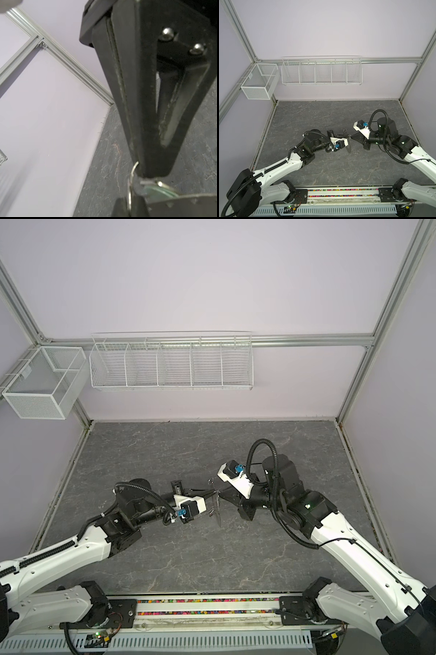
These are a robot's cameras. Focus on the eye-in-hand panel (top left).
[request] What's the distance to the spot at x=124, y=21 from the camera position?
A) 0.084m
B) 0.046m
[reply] A) 0.084m
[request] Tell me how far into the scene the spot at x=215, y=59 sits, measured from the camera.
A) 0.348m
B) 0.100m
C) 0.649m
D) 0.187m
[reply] B) 0.100m
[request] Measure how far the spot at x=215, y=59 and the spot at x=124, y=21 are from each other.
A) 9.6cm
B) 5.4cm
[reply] B) 5.4cm
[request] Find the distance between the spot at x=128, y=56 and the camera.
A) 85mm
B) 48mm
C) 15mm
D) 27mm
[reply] A) 85mm
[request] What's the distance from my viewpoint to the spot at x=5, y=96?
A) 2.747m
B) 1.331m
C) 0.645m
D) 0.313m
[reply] C) 0.645m
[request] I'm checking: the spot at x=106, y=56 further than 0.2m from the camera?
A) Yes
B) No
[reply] B) No
